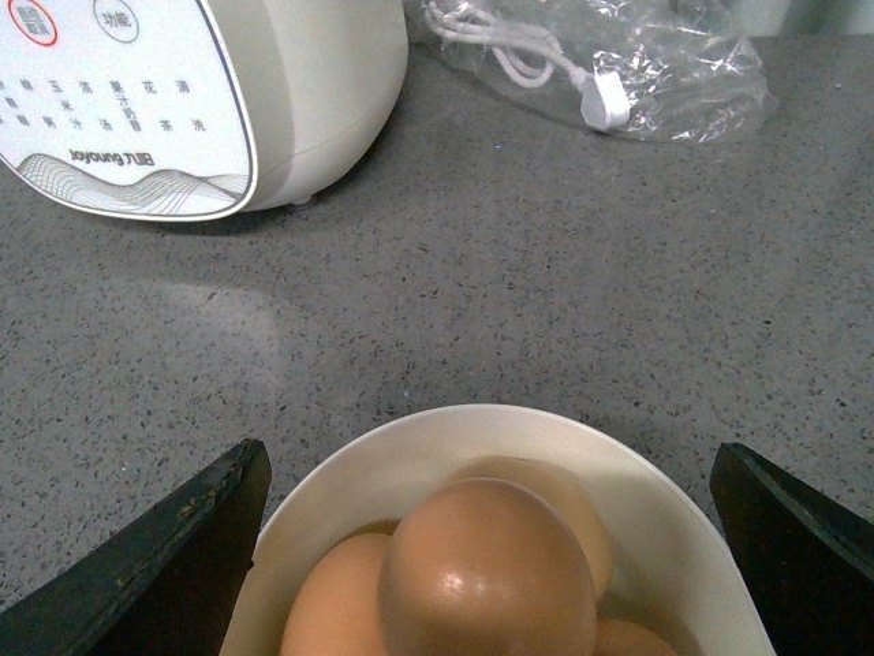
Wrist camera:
1. wrist cam: the egg seen at [486, 577] above or below the jaws' center line, how far
Give it in inches.
Down by 0.4 inches
2. For the fingertips to meet the white bowl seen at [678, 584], what sideways, vertical and forward/back shift is required (inches)?
Right by 2.0 inches, down by 1.9 inches, forward by 0.3 inches
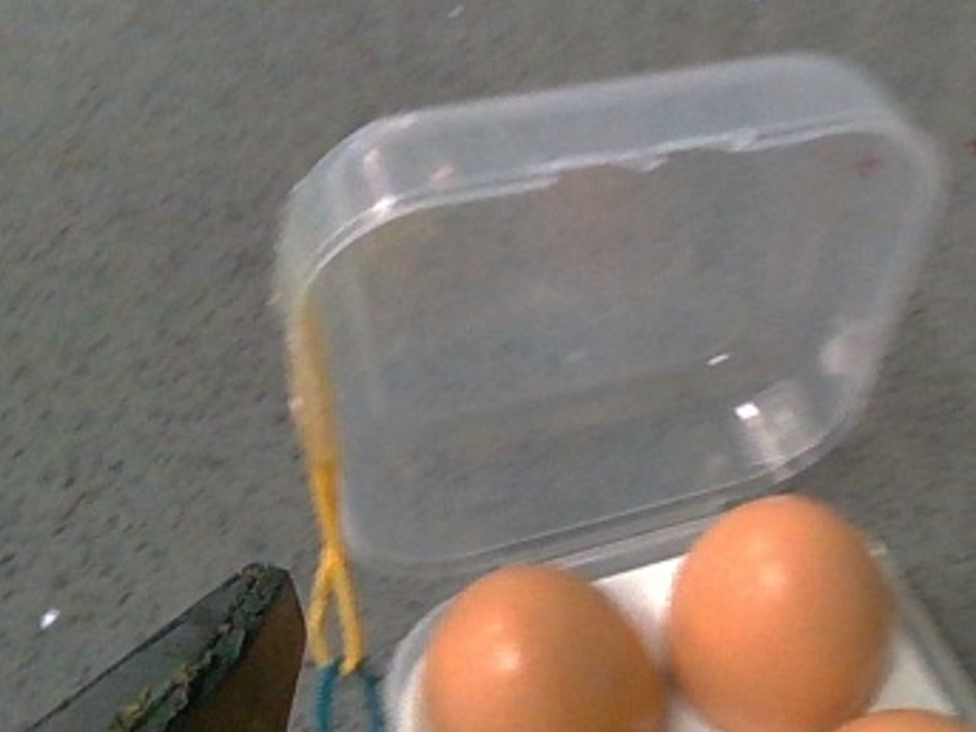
3. wrist cam: the egg seen at [544, 696] above or below the jaws' center line, how far
Give it in inches.
Down by 2.8 inches
